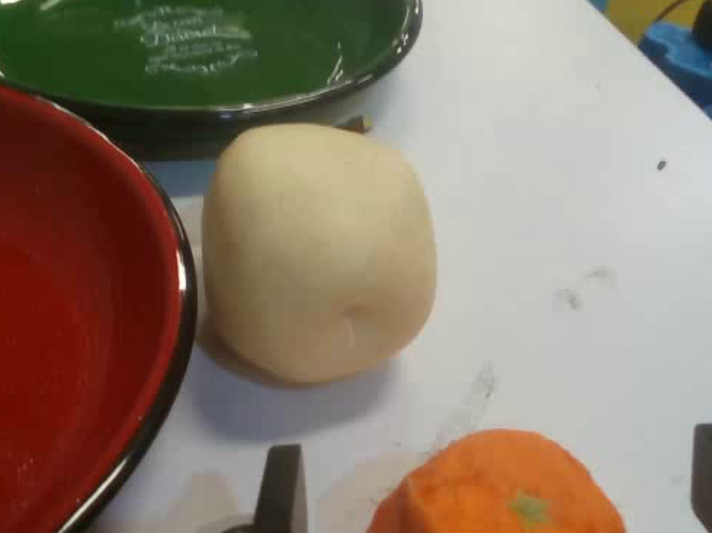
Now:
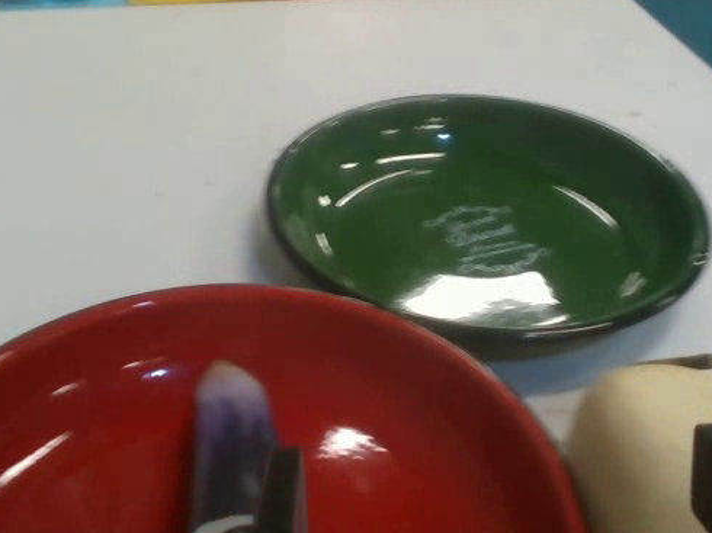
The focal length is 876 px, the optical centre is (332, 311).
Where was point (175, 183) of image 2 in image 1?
out of view
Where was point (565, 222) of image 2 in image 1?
[279, 23]
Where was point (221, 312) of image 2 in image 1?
out of view
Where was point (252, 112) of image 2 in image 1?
out of view
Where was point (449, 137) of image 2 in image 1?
out of view
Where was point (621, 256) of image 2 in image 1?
[332, 54]
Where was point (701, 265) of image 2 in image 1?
[399, 47]
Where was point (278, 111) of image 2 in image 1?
out of view
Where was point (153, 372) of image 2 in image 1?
out of view
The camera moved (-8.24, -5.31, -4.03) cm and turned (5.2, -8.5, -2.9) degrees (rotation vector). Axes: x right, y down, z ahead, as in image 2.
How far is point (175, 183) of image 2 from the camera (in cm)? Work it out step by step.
Same point in image 1: out of view, so can't triangulate
Estimated depth: about 51.1 cm
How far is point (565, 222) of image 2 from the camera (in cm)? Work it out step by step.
Same point in image 1: (279, 23)
Lens distortion: small
Corrected for the turn = (279, 23) rotated by (-5.2, 8.5, 2.9) degrees = (421, 109)
Disparity in x = 421 - 565 = -144 px
Pixels from centre = 421 - 332 = 89 px
Depth = (focal length * move right - pixels from centre * move ahead) / disparity = (876 * (-8.24) - 89 * (-4.03)) / (-144) = (-7218.24 - (-358.67)) / (-144) = -6859.57 / (-144) = 47.6 cm
